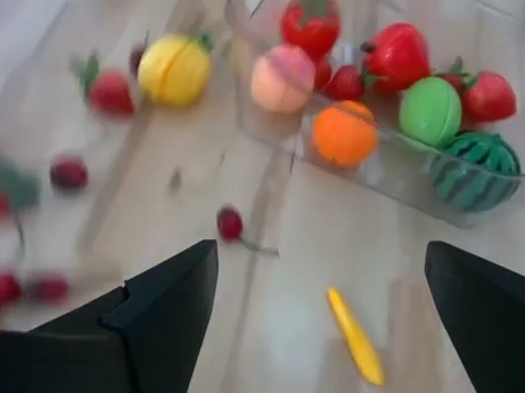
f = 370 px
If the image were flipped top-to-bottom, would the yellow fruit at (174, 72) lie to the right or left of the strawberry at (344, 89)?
Left
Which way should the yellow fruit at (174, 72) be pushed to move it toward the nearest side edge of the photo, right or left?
Left
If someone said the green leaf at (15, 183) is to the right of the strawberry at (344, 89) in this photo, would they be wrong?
Yes
